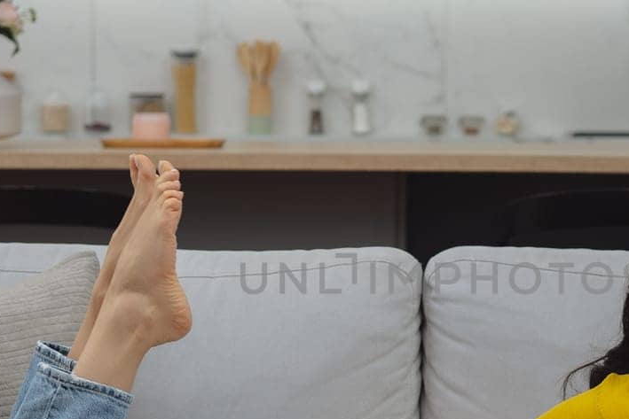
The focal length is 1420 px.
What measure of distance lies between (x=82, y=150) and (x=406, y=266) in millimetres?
1391

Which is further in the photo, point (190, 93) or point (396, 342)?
point (190, 93)

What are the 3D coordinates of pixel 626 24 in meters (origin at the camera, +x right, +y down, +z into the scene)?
(1.16, -0.69, 5.22)

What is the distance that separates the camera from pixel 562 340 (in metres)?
2.09

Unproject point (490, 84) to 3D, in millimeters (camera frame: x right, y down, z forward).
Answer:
(659, -470, 5310)

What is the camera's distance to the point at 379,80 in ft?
17.6

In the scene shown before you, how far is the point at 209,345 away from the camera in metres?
2.17

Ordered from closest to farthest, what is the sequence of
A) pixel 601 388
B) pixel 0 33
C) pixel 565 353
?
pixel 601 388 → pixel 565 353 → pixel 0 33

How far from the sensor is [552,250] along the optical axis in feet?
7.17

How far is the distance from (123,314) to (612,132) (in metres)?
3.57

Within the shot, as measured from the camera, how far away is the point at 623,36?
5.22 metres

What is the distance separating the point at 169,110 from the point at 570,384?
354cm

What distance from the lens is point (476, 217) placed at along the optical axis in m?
4.16

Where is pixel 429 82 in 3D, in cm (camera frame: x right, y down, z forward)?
(43, -48, 535)

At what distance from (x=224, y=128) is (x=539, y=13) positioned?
1.26m

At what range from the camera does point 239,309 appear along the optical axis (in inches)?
86.4

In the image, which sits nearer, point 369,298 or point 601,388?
point 601,388

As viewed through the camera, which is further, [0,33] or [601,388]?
[0,33]

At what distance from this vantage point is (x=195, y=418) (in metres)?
2.13

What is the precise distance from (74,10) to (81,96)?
32 cm

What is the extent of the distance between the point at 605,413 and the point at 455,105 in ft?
12.3

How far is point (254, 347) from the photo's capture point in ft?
7.08

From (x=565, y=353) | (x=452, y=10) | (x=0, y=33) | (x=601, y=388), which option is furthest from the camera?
(x=452, y=10)
